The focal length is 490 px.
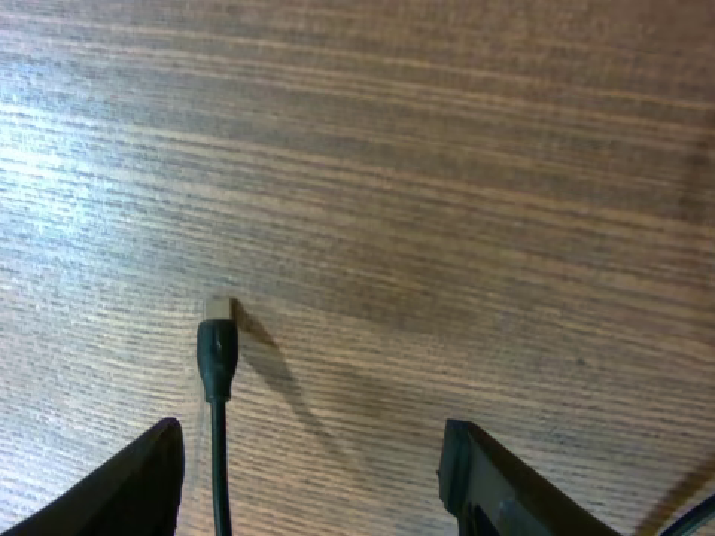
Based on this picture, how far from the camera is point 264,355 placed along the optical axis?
132mm

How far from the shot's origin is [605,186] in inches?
4.85

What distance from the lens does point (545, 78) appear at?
0.122m

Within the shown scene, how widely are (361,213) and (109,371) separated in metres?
0.086

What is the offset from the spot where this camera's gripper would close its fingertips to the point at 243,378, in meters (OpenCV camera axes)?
(-0.024, -0.004, 0.039)

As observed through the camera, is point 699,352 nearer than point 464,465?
No

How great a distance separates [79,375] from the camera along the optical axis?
136 millimetres

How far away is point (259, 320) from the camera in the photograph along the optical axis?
0.432ft

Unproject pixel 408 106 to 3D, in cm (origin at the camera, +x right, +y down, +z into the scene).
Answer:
(1.3, -4.1, 12.4)

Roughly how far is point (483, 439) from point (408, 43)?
0.311 feet

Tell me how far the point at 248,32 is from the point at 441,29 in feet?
0.164

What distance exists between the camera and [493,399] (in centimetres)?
12.9

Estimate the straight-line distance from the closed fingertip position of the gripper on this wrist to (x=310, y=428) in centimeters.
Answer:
4.0

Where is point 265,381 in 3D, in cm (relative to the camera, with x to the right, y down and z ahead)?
(-2.6, 3.2, 13.3)

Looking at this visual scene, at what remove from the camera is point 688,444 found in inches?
5.02

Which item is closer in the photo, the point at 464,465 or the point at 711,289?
the point at 464,465

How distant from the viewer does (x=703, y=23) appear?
0.119 metres

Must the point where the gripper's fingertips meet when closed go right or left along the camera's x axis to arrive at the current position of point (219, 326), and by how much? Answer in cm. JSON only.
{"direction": "left", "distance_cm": 2.9}

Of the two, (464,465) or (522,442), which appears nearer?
(464,465)

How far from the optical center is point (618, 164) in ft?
0.402

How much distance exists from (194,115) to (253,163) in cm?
2.1

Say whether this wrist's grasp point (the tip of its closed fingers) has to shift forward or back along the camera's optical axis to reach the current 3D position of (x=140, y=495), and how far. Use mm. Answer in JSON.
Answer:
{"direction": "back", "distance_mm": 25}

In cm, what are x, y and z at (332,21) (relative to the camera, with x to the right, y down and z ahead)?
(-0.6, -6.4, 12.4)

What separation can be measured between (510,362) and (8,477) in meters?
0.154

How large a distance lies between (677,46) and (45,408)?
195mm
